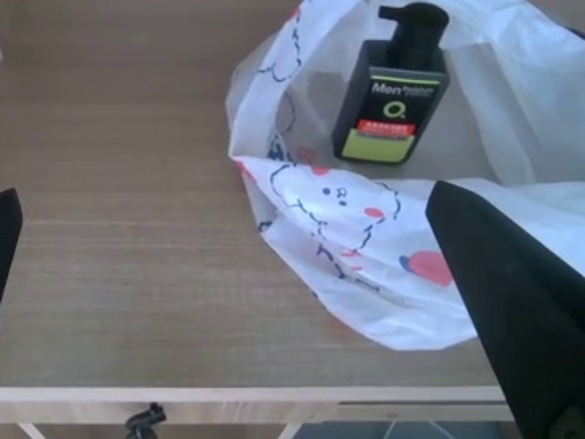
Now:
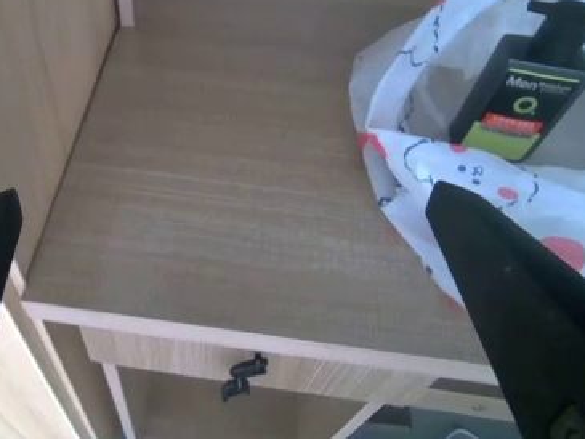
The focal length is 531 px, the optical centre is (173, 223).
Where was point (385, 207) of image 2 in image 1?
[265, 232]
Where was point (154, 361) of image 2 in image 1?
[58, 417]
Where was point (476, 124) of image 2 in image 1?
[353, 131]
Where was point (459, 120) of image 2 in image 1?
[338, 127]
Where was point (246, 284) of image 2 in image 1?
[128, 333]
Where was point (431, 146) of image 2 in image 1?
[294, 170]
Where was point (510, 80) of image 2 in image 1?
[375, 87]
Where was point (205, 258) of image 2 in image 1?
[85, 310]
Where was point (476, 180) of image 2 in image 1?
[342, 201]
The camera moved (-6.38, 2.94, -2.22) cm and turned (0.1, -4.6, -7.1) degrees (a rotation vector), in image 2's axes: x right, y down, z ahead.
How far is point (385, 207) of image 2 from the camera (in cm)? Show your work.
In image 1: (265, 232)
Lens distortion: small
Without the rotation = (265, 232) rotated by (-0.1, 4.6, 7.1) degrees = (308, 247)
Disparity in x = 308 − 385 = -77 px
Pixels from centre = 308 − 173 = 135 px
Depth = (focal length × move right − pixels from centre × move ahead) ÷ disparity = (531 × (-6.38) − 135 × (-2.22)) ÷ (-77) = (-3387.78 − (-299.7)) ÷ (-77) = -3088.08 ÷ (-77) = 40.1 cm
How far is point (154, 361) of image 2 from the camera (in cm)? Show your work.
In image 1: (58, 417)
Lens distortion: small
Without the rotation = (58, 417) rotated by (-0.1, 4.6, 7.1) degrees = (79, 402)
Disparity in x = 79 − 154 = -75 px
Pixels from centre = 79 − 173 = -94 px
Depth = (focal length × move right − pixels from centre × move ahead) ÷ disparity = (531 × (-6.38) − (-94) × (-2.22)) ÷ (-75) = (-3387.78 − 208.68) ÷ (-75) = -3596.46 ÷ (-75) = 48.0 cm
